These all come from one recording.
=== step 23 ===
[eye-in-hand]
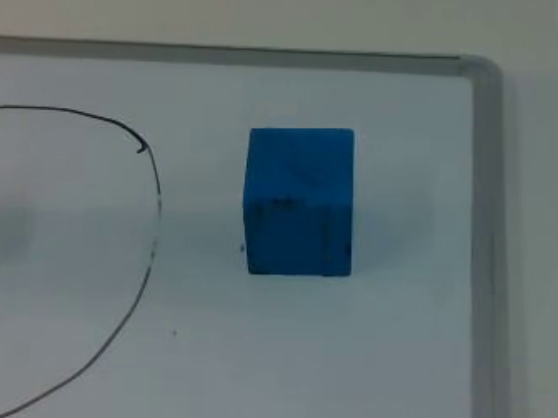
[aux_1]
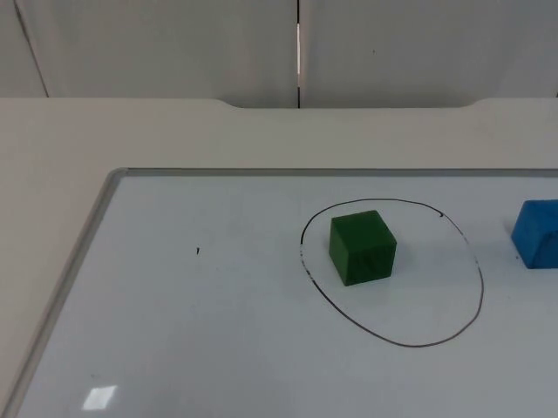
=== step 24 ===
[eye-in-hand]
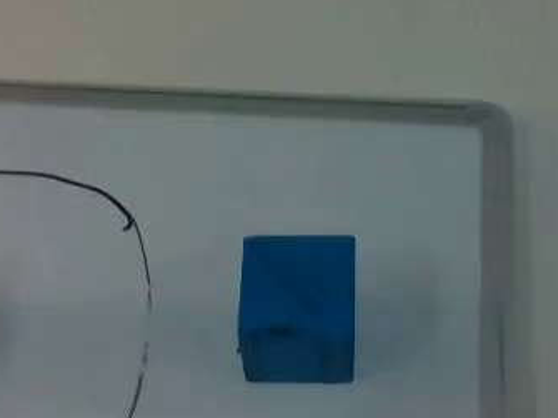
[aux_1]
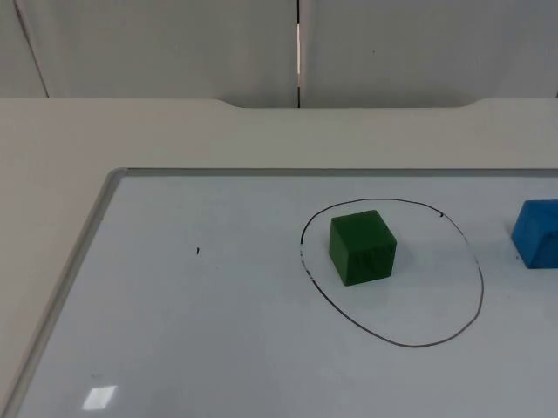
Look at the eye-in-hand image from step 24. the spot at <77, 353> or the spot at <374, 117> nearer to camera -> The nearer to the camera, of the spot at <77, 353> and the spot at <374, 117>, is the spot at <77, 353>.
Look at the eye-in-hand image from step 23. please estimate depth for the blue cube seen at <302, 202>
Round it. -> The blue cube seen at <302, 202> sits 44 centimeters from the camera.
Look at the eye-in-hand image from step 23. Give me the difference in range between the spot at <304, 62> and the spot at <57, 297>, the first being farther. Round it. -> Taking the spot at <57, 297> as the reference, the spot at <304, 62> is farther away by 11 centimeters.
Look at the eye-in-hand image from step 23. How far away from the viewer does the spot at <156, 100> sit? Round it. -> The spot at <156, 100> appears at a camera distance of 57 centimeters.
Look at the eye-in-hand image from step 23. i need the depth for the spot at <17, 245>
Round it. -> From where the picture was taken, the spot at <17, 245> is about 50 centimeters away.
